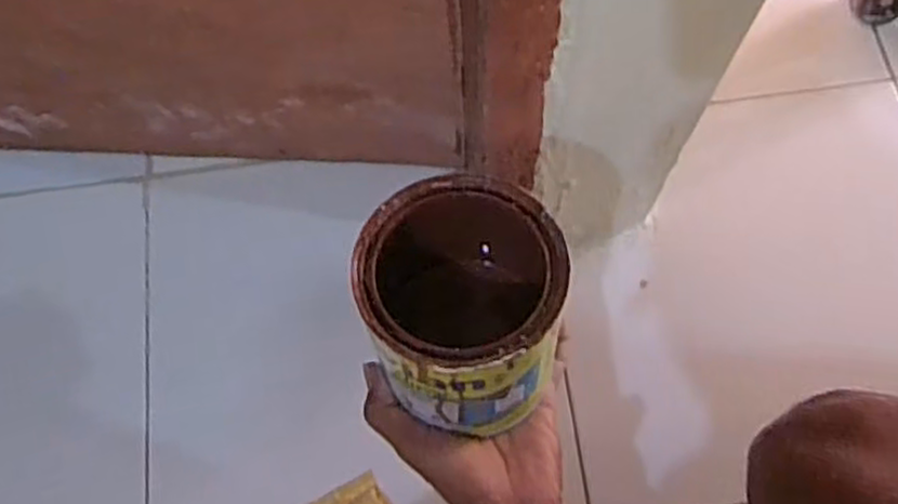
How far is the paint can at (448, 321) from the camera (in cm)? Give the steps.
Opposite edges: (459, 171), (461, 435)
Physical size ~ 14.2 cm
Apparent size = sqrt((461 - 459)**2 + (435 - 171)**2) = 264 px
Focal length ~ 800 px
Distance = focal length * physical size / apparent size = 800 * 14.2 / 264 = 43.0 cm
